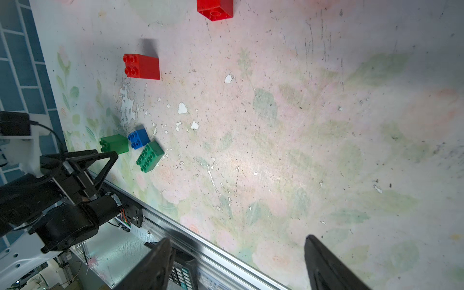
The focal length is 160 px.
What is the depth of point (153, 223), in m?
0.429
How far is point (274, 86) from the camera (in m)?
0.211
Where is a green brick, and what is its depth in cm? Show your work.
Position in the image: (152, 154)
Edges: (142, 151), (157, 162)
Size in the image = √((157 − 142)² + (162 − 151)²) = 19 px
True size ≈ 3.6 cm
Distance from the camera = focal length × true size / size in the image = 160 × 3.6 / 19 = 30.3 cm
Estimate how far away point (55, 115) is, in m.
0.523
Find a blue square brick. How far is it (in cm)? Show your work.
Position in the image: (139, 139)
Edges: (130, 142), (147, 135)
Size in the image = √((147 − 130)² + (142 − 135)²) = 18 px
True size ≈ 3.8 cm
Distance from the camera = focal length × true size / size in the image = 160 × 3.8 / 18 = 33.8 cm
